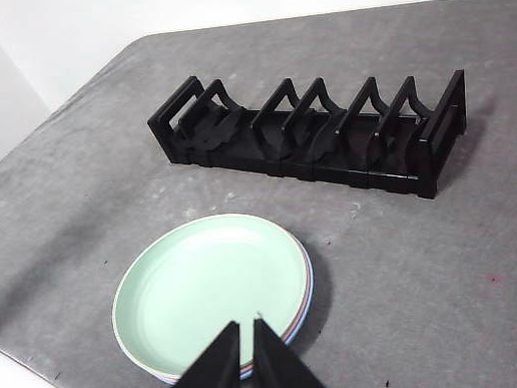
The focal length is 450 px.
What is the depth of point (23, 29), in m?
1.420
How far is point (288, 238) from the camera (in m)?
0.471
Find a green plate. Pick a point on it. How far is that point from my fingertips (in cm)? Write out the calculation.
Where the fingertips would meet: pixel (248, 335), depth: about 12.3 cm
Green plate: pixel (221, 269), depth: about 50.0 cm
Forward = object depth - fingertip depth = 50.0 - 12.3 = 37.7 cm
Right of the fingertips: about -2.6 cm
Down from the fingertips: about 1.7 cm
Distance = sqrt(forward^2 + right^2 + down^2) = sqrt(37.7^2 + (-2.6)^2 + 1.7^2) = 37.8 cm
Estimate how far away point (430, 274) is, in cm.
42.1
